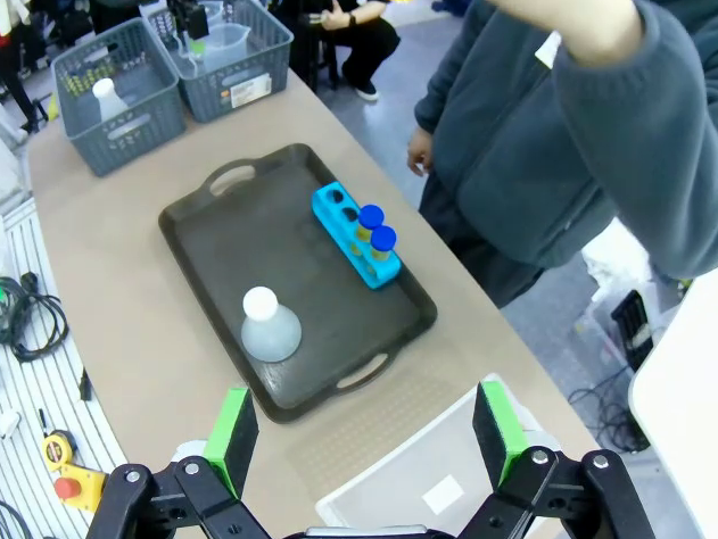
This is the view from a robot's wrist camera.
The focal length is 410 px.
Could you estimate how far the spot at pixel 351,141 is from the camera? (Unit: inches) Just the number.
29.2

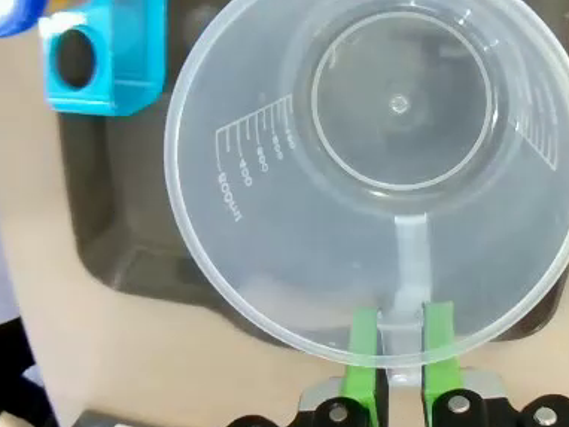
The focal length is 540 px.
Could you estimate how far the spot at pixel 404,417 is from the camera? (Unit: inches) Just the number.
14.5

